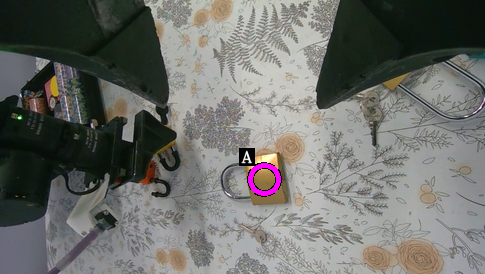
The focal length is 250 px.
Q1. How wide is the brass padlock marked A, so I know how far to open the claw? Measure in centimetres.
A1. 6.5

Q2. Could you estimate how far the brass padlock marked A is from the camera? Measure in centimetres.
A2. 32.7

